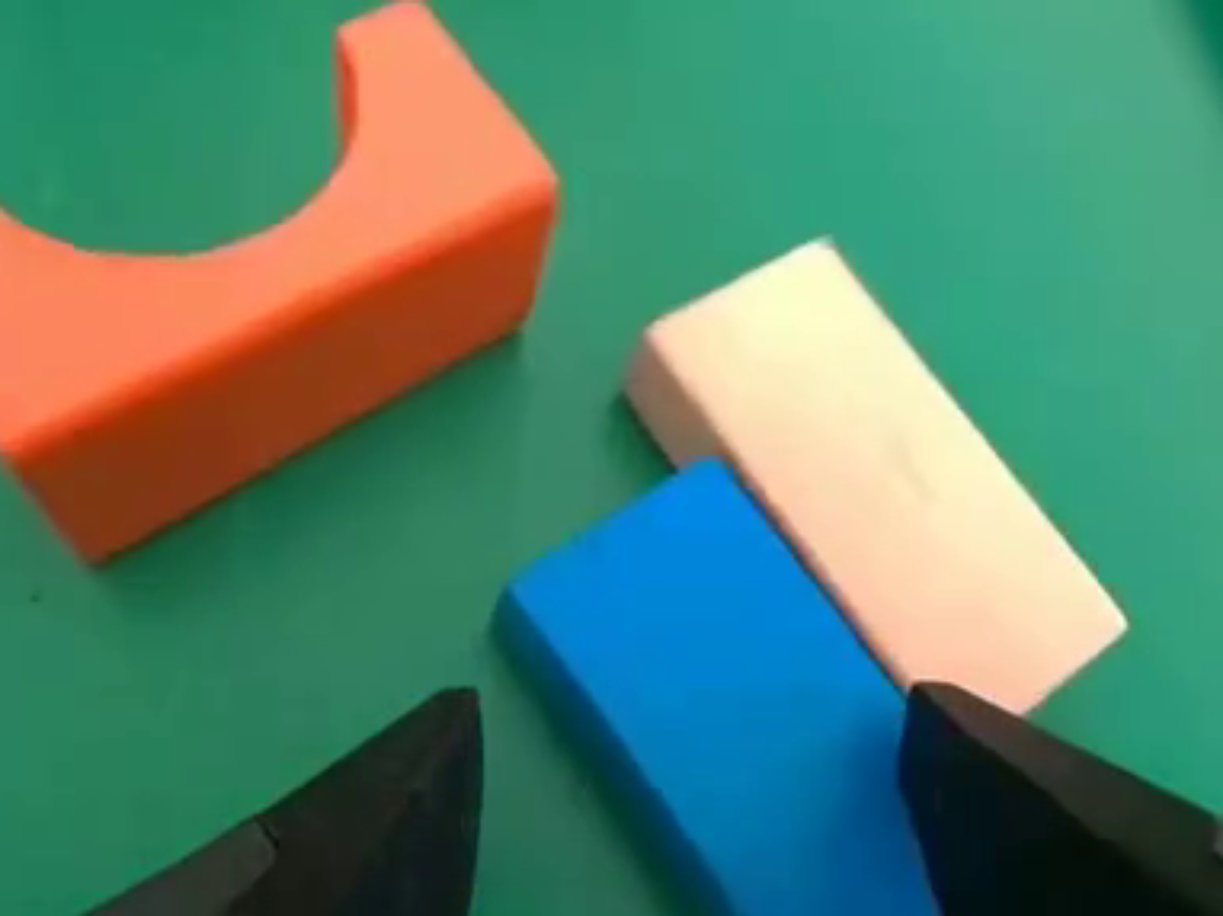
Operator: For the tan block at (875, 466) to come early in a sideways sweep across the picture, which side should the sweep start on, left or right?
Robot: right
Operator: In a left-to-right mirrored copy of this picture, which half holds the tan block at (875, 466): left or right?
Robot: left
